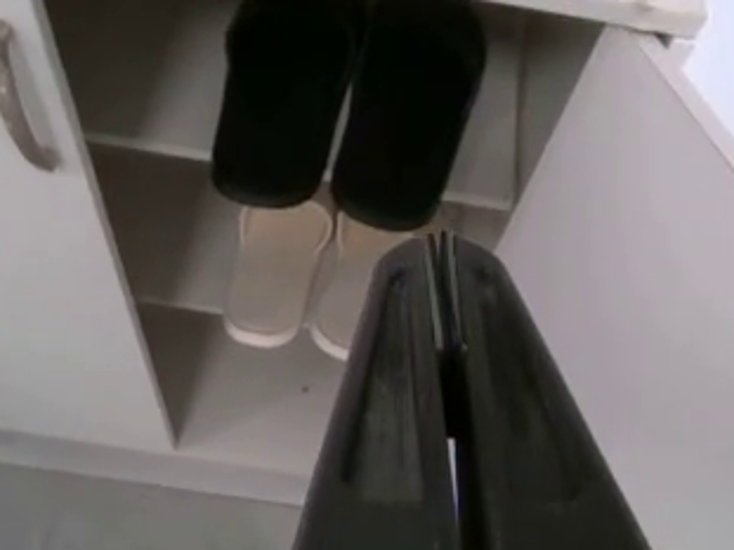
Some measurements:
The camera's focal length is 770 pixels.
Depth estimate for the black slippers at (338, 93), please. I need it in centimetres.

56.7cm

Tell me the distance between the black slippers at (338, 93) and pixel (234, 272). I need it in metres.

0.250m

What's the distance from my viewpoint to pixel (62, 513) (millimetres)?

1020mm

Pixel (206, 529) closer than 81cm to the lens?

no

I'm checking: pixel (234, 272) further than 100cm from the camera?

no

